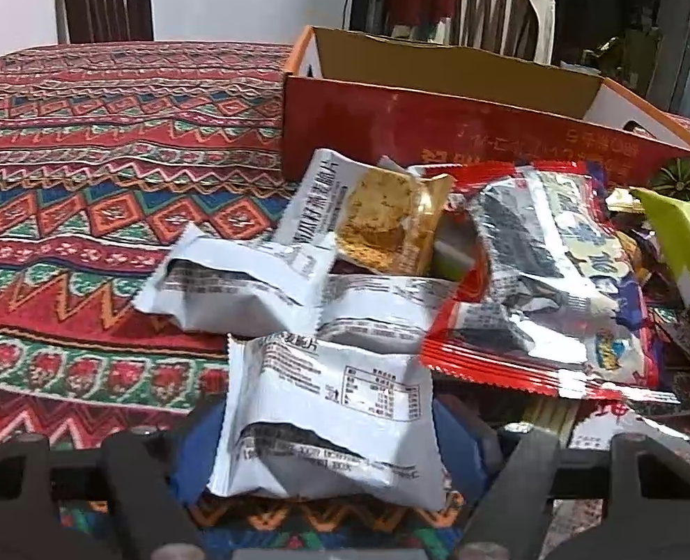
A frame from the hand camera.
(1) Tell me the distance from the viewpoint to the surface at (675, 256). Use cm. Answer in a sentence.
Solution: The camera is 21.6 centimetres from the surface at (675, 256).
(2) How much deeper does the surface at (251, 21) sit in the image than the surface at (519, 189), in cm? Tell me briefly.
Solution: Around 155.3 centimetres, I think.
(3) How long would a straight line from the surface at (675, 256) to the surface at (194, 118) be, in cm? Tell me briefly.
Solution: Straight line: 36.8 centimetres.
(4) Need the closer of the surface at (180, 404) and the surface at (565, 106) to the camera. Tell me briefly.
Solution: Going with the surface at (180, 404).
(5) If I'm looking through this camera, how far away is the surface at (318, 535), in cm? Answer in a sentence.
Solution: It's 14.1 centimetres away.
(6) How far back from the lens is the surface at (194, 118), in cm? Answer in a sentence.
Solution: The surface at (194, 118) sits about 41.1 centimetres away.
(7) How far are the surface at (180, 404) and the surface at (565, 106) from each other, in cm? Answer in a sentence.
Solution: My estimate is 50.5 centimetres.
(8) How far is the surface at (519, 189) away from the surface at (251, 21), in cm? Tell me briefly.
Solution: Around 186.8 centimetres, point to point.
